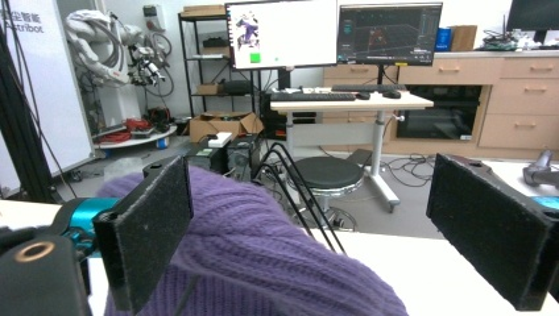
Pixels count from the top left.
Q1. Compute the depth of the surface at 500,220 in camera coordinates.
A1. 0.07 m

Q2. Distance between the surface at 276,40 and the surface at 295,266 please
A2. 1.66 m

Q3. Please report the distance between the lens and the surface at 276,40.
A3. 1.61 m

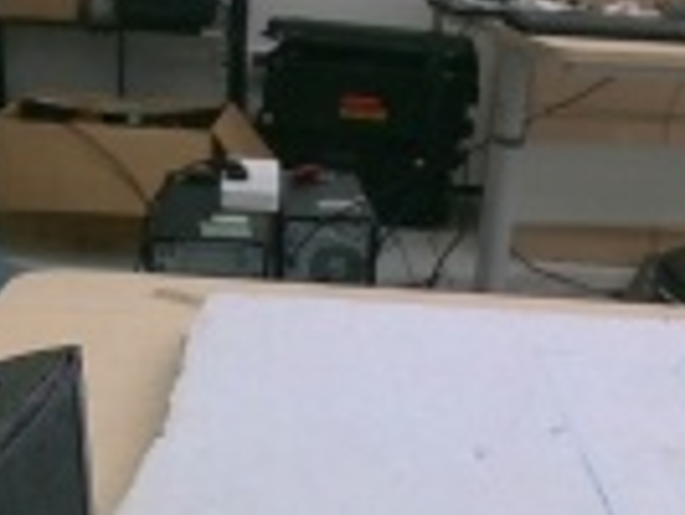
Q4. Compute the depth of the surface at 548,157 in camera coordinates.
A4. 1.98 m

Q5. Distance between the surface at 672,74 and the surface at 548,157 please
A5. 0.52 m

Q6. Please report the distance between the lens and the surface at 131,167.
A6. 2.50 m

